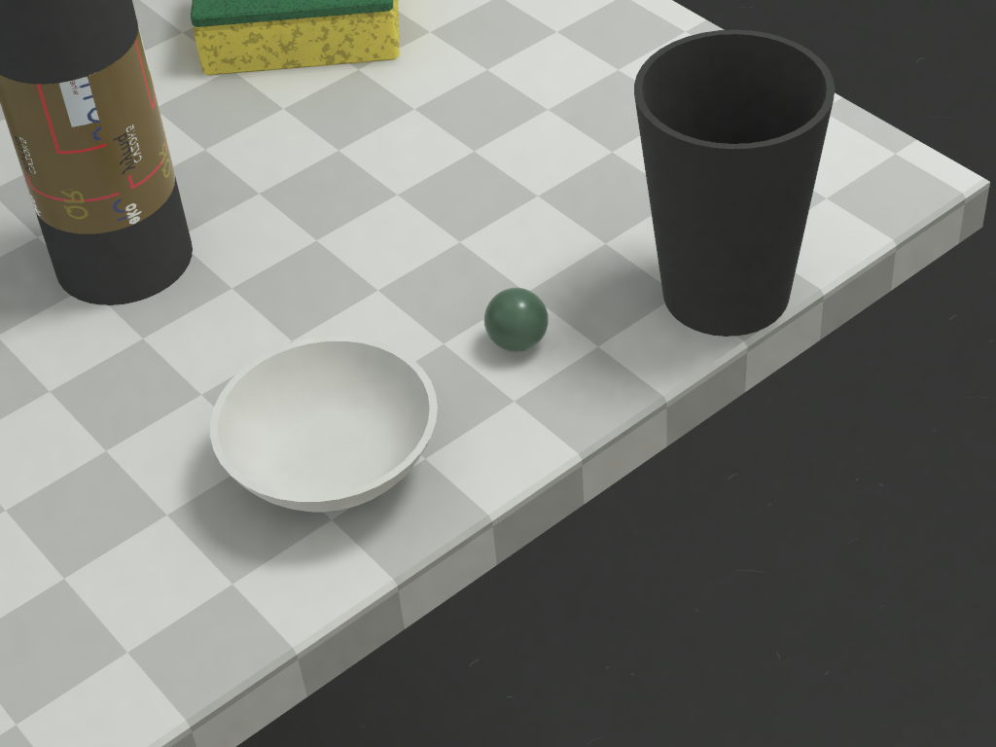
lens-to-spot at pixel [617, 495] distance (centimeters) = 162.0
estimated depth of the ball at [515, 319] (centimeters) = 70.3
depth reading for the bowl at [324, 422] (centimeters) = 69.5
camera range to the spot at pixel [579, 427] (centimeters) = 69.0
z offset the spot at pixel [622, 553] from the spot at pixel [858, 178] (centimeters) = 78.7
